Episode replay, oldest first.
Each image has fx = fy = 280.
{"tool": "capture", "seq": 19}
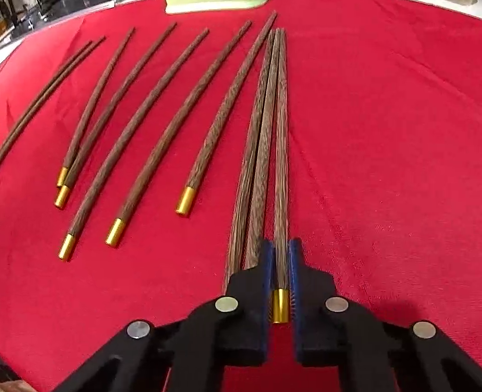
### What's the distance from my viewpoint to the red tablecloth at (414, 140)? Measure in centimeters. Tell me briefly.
15.4 centimeters or so.

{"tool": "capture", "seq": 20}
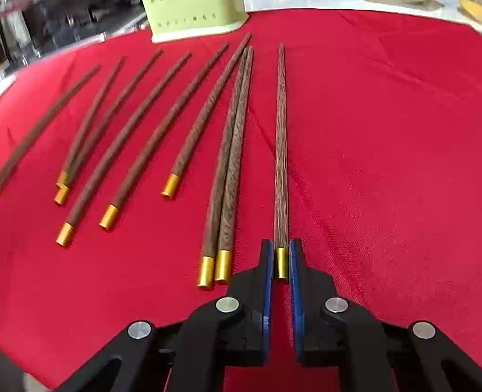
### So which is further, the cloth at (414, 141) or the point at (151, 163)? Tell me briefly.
The point at (151, 163) is further.

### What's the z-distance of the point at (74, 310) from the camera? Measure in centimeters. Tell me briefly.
About 13.4 centimeters from the camera.

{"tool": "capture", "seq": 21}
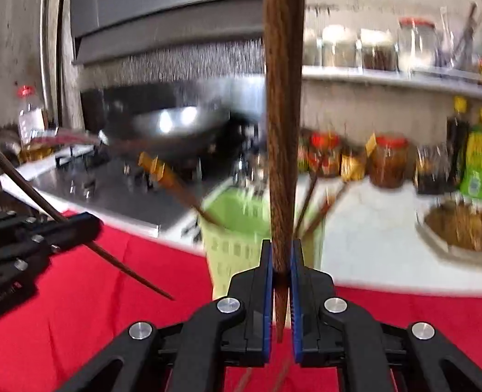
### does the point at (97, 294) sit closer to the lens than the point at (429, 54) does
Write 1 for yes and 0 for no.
1

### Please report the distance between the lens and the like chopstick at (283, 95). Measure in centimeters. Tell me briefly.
5.2 centimeters or so.

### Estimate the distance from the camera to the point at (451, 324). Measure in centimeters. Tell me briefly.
27.5 centimeters, roughly.

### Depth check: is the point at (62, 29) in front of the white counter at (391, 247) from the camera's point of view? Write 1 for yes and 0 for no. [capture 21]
0

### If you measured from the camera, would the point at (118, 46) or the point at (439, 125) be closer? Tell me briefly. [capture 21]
The nearer one is the point at (439, 125).

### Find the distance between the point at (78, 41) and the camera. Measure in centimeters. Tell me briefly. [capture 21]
It's 92.6 centimeters away.

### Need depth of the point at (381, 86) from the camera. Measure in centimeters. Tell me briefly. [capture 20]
20.6 centimeters or so.

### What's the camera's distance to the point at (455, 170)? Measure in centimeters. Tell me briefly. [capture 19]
Roughly 13.8 centimeters from the viewpoint.

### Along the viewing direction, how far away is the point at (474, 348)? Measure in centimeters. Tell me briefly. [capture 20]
I'd say 8.2 centimeters.

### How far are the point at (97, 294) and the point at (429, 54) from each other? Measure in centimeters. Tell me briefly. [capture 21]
Straight line: 78.2 centimeters.

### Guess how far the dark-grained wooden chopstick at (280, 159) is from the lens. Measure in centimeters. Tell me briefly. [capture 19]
15.9 centimeters from the camera.

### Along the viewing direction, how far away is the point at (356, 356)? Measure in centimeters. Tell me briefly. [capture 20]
That's 5.6 centimeters.

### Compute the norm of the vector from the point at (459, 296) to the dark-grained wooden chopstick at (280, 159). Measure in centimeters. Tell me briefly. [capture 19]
That's roughly 12.3 centimeters.

